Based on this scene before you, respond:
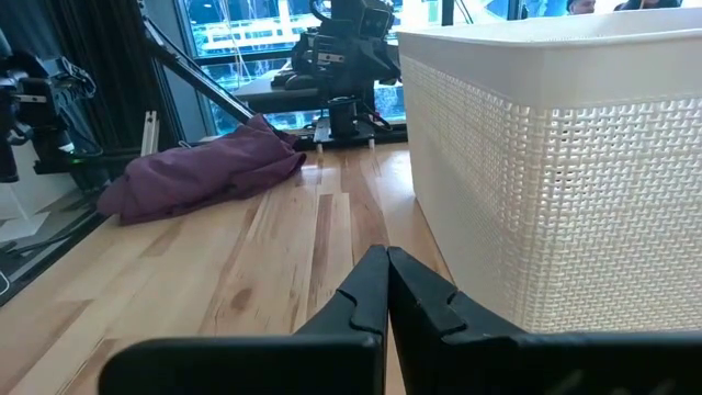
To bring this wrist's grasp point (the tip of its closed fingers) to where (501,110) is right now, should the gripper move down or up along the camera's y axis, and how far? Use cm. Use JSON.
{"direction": "up", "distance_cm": 5.9}

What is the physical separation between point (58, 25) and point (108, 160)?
2360mm

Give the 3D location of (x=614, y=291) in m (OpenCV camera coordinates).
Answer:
(0.138, 0.052, 0.192)

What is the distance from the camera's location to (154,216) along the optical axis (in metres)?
0.510

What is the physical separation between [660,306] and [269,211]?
1.422 feet

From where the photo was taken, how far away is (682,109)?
0.464 ft

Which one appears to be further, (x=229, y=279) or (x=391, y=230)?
(x=391, y=230)

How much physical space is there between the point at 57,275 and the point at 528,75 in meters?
0.510

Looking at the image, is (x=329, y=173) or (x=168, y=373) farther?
(x=329, y=173)

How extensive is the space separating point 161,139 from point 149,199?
0.846 ft

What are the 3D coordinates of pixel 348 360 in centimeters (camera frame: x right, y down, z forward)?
(-0.1, 1.7, 3.6)

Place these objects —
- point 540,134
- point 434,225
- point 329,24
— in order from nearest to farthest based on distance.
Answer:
1. point 540,134
2. point 434,225
3. point 329,24

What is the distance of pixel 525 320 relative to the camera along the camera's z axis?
207 millimetres

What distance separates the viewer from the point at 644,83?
0.135 metres

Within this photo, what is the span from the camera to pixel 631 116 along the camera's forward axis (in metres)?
0.142

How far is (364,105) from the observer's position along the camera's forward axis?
0.760 meters

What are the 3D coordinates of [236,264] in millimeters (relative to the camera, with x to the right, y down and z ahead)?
(-139, 78, 399)

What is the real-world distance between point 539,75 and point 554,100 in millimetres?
12

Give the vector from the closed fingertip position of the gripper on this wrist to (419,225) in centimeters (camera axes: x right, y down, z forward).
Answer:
(6.3, 1.9, 33.5)

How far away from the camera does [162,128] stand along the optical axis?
72.1 centimetres

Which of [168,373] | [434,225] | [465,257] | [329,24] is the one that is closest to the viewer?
[168,373]

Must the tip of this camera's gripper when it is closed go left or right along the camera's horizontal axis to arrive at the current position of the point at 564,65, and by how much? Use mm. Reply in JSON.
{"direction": "right", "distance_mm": 67}

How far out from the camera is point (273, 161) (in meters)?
0.586

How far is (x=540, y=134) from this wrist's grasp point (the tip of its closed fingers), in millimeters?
92

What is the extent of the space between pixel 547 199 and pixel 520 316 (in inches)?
3.24

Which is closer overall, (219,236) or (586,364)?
(586,364)

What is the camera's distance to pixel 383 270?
0.283 feet
